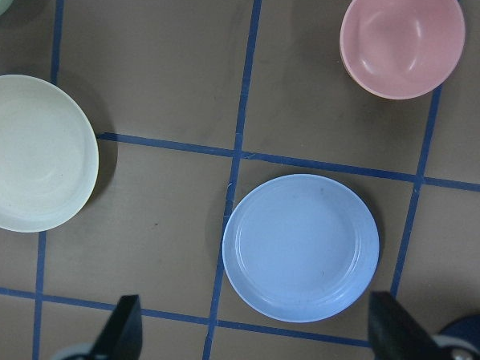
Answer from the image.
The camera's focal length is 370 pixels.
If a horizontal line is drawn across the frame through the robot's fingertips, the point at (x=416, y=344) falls below it.
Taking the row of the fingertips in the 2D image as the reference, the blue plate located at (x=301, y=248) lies above it.
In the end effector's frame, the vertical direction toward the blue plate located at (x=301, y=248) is down.
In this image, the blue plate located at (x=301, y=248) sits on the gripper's right.
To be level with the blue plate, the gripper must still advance 335 mm.
